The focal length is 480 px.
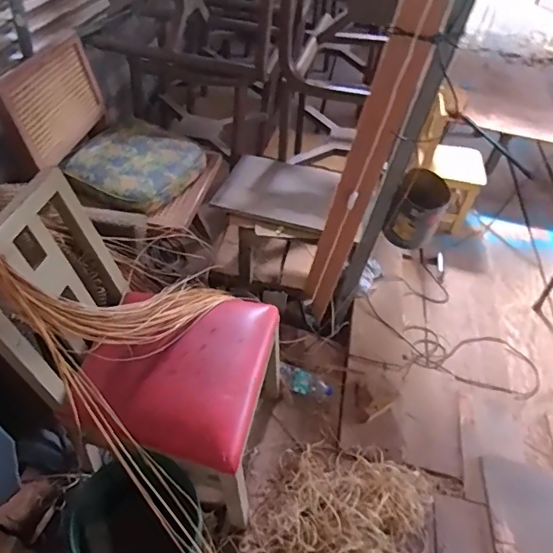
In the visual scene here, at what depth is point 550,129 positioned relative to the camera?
2431mm

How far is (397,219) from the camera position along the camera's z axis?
5.057 ft

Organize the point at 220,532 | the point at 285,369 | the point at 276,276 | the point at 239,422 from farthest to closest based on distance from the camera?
1. the point at 276,276
2. the point at 285,369
3. the point at 220,532
4. the point at 239,422

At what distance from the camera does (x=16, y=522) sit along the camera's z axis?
1310mm

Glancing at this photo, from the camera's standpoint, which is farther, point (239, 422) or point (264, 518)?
point (264, 518)

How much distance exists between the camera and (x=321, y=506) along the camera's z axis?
1.373 meters

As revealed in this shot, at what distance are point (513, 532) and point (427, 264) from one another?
1.054m

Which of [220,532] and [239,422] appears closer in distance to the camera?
[239,422]

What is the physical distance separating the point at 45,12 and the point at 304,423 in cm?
176.7

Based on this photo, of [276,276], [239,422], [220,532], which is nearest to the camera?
[239,422]

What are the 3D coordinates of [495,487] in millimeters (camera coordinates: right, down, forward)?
(662, 643, 1548)

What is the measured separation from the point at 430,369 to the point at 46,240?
4.537ft

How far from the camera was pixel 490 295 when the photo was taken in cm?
211.6

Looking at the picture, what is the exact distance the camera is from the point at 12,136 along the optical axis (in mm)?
1527

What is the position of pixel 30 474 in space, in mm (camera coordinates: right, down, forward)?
(-726, 583, 1389)

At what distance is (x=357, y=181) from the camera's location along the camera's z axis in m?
1.405

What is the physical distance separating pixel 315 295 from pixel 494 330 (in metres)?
0.760

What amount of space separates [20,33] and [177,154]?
0.700 metres

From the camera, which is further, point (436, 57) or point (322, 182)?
point (322, 182)

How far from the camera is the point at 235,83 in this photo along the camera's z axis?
180.8cm

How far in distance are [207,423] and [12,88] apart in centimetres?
110.4

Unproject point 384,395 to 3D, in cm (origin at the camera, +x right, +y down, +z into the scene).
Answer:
(35.0, 39.0, 162.9)

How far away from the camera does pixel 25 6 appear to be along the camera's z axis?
5.277ft
